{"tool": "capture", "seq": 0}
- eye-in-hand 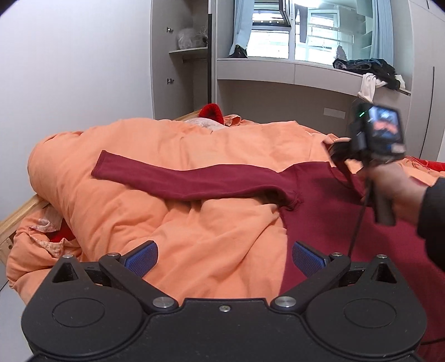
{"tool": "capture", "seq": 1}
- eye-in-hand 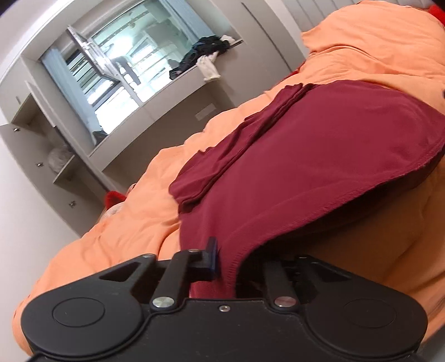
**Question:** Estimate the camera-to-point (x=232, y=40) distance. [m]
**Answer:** Around 1.66 m.

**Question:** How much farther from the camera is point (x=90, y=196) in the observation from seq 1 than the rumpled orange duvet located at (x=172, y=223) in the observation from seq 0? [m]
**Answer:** 1.79 m.

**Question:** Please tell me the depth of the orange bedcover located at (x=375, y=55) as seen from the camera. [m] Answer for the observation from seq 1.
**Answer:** Around 0.38 m.

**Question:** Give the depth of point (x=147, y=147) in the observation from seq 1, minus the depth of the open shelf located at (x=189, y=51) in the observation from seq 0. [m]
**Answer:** 0.58 m.

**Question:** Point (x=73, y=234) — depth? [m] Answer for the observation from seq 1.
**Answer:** Around 1.58 m.

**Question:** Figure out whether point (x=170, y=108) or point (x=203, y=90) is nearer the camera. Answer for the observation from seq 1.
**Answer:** Point (x=170, y=108).

